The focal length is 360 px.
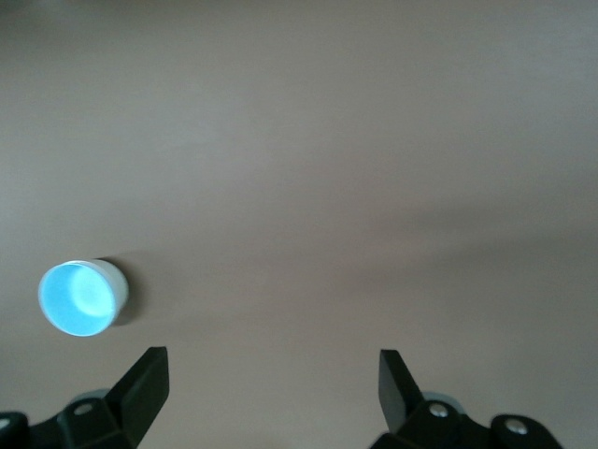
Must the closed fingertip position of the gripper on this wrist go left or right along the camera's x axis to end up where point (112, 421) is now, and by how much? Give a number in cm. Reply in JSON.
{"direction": "left", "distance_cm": 4.5}

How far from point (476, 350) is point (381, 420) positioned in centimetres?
19.3

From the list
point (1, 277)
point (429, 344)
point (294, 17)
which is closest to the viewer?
point (294, 17)

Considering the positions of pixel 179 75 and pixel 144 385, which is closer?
pixel 144 385

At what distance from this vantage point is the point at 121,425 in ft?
0.369

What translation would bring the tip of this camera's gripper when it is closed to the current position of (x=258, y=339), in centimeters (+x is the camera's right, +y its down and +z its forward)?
(-6.0, 12.6, 43.0)

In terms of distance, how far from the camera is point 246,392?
614 mm

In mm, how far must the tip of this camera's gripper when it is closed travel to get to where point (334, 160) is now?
400

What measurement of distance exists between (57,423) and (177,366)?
1.858ft

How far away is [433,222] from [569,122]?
0.729ft

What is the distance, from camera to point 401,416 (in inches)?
4.60

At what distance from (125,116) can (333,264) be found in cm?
39.1

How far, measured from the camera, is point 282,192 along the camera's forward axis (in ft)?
1.789

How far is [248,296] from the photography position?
1.913ft

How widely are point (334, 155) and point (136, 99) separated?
12.29 inches

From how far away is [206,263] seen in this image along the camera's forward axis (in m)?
0.580

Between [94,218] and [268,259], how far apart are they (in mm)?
295

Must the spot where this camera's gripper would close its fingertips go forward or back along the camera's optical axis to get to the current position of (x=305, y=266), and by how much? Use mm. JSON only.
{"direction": "forward", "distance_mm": 399}

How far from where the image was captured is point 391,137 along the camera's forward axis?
51.4cm

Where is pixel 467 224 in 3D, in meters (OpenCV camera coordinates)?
(0.242, -0.003, 0.524)

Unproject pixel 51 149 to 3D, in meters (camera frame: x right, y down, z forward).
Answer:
(-0.400, -0.123, 0.574)

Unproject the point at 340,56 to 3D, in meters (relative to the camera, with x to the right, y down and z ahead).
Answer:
(0.055, -0.237, 0.503)

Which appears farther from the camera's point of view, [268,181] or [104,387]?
[104,387]

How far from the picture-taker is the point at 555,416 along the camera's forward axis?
56.1 cm

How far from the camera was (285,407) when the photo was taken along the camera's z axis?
610mm

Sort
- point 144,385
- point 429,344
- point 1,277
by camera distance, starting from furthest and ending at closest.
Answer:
point 1,277
point 429,344
point 144,385
